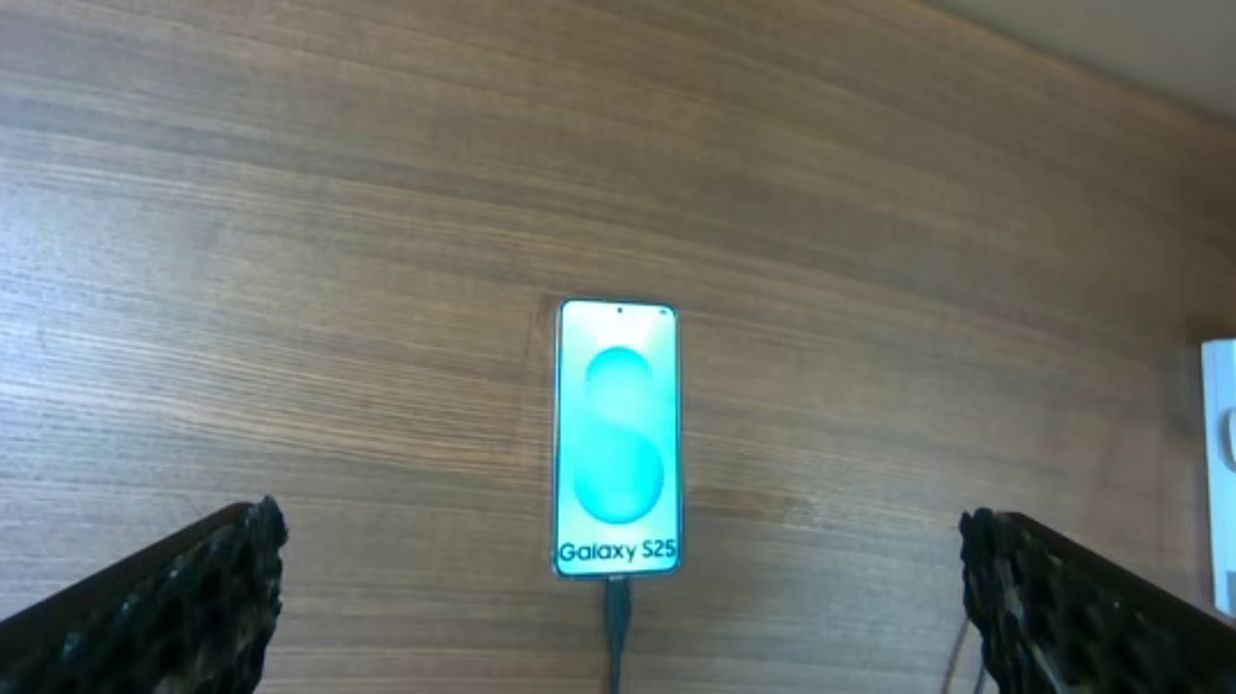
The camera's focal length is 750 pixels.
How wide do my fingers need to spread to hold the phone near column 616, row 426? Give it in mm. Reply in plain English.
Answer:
Width-wise, the phone near column 616, row 426 comes in at 69 mm.
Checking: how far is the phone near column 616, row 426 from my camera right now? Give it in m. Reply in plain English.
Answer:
The phone near column 616, row 426 lies at roughly 0.405 m from the camera.
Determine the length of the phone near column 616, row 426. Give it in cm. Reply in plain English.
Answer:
The longest side of the phone near column 616, row 426 is approximately 14.4 cm.
